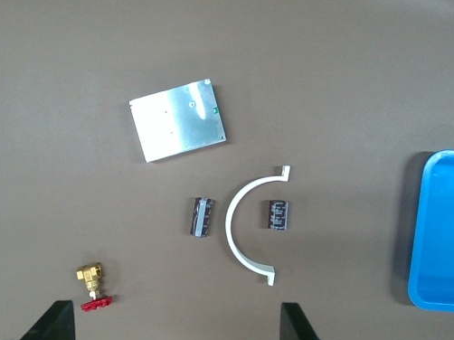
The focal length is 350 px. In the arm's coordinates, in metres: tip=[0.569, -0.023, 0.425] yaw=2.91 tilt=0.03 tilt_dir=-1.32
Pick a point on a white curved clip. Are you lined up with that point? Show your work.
White curved clip: at (267, 270)
Going straight down, the gripper lands at: (197, 213)
Error right in the picture ≈ 0.113 m
Error up in the picture ≈ -0.098 m
Picture right, in the arm's axes = (cos(yaw), sin(yaw)) = (cos(2.91), sin(2.91)) = (-0.973, 0.230)
Picture up, in the arm's axes = (-sin(yaw), cos(yaw)) = (-0.230, -0.973)
Move = error right × picture right + error up × picture up = 0.113 × (-0.973, 0.230) + (-0.098) × (-0.230, -0.973) = (-0.087, 0.121) m
Target = tip + move = (0.569, -0.023) + (-0.087, 0.121) = (0.482, 0.098) m
Distance to move = √((-0.087)² + 0.121²) = 0.149 m
Lined up (within 0.02 m)? 0.149 ≥ 0.02, so no
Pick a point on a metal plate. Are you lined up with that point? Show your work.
Metal plate: at (176, 119)
Going straight down, the gripper lands at: (197, 213)
Error right in the picture ≈ -0.030 m
Error up in the picture ≈ 0.148 m
Picture right, in the arm's axes = (cos(yaw), sin(yaw)) = (cos(2.91), sin(2.91)) = (-0.973, 0.230)
Picture up, in the arm's axes = (-sin(yaw), cos(yaw)) = (-0.230, -0.973)
Move = error right × picture right + error up × picture up = -0.030 × (-0.973, 0.230) + 0.148 × (-0.230, -0.973) = (-0.005, -0.151) m
Target = tip + move = (0.569, -0.023) + (-0.005, -0.151) = (0.564, -0.174) m
Distance to move = √((-0.005)² + (-0.151)²) = 0.151 m
Lined up (within 0.02 m)? 0.151 ≥ 0.02, so no
